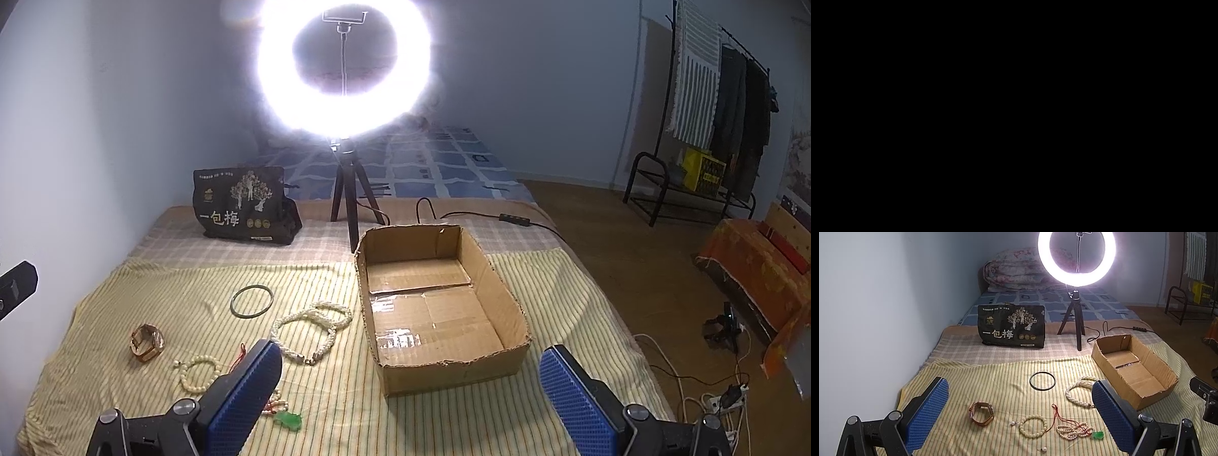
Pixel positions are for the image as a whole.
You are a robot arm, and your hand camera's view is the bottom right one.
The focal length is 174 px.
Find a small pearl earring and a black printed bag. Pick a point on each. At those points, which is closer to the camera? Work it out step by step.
Small pearl earring: at (1043, 449), depth: about 28.1 cm
Black printed bag: at (1011, 329), depth: about 59.7 cm
Comparison: 28.1 < 59.7
Answer: small pearl earring
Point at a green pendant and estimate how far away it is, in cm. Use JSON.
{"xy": [1098, 435], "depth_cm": 28.8}
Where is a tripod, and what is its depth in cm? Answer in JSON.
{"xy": [1078, 321], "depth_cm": 57.7}
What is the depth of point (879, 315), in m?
0.34
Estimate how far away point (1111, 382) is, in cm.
40.9
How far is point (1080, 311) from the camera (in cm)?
57.4
